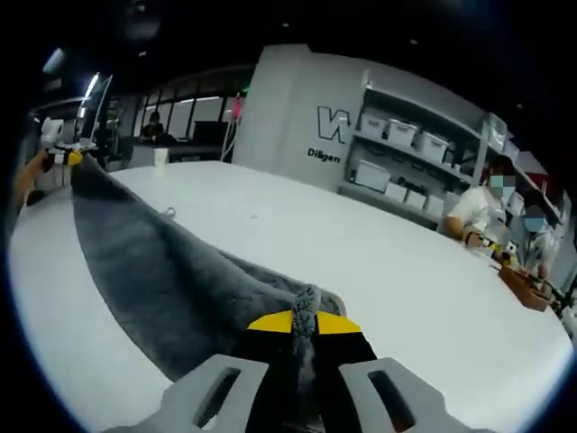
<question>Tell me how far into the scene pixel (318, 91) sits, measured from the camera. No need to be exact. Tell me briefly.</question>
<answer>Pixel (318, 91) sits 2.21 meters from the camera.</answer>
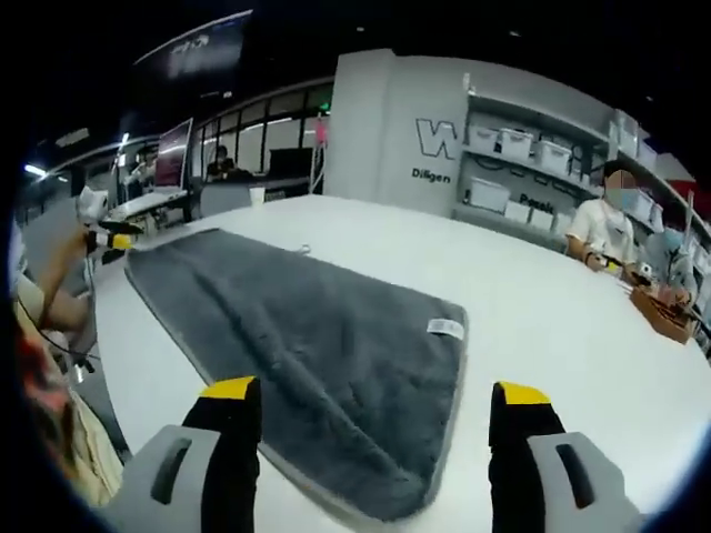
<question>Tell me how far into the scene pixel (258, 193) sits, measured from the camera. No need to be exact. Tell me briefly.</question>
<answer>Pixel (258, 193) sits 0.88 meters from the camera.</answer>
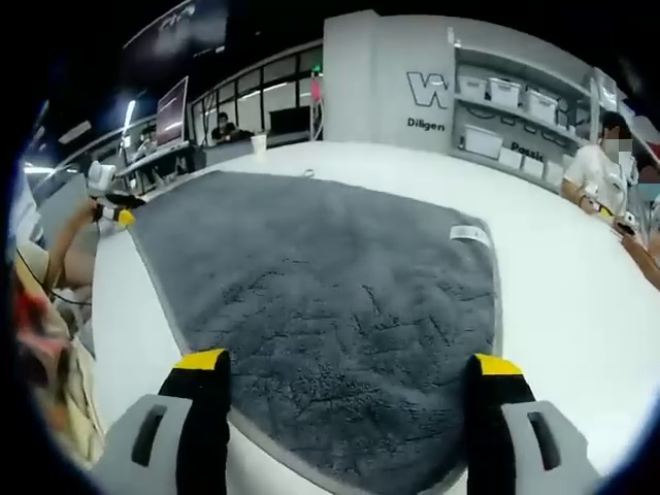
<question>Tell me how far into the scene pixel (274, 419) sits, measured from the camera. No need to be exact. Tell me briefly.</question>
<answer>Pixel (274, 419) sits 0.08 meters from the camera.</answer>
